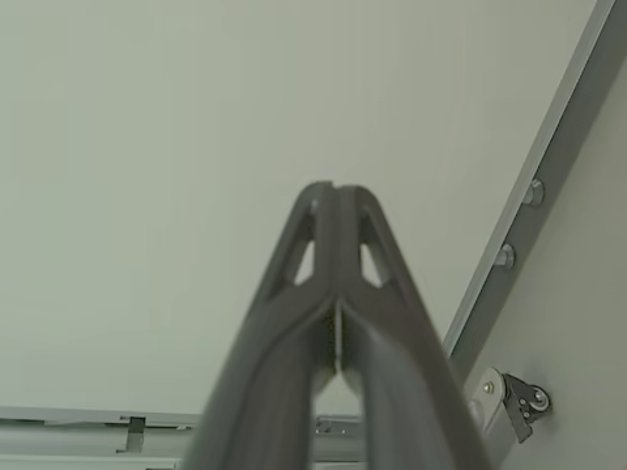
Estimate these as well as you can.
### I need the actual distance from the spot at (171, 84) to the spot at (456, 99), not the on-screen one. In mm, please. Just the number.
313

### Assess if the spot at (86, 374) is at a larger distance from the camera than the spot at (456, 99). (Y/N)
Y

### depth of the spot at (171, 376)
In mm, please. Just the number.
906

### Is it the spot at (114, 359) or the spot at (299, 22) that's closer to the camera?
spot at (299, 22)

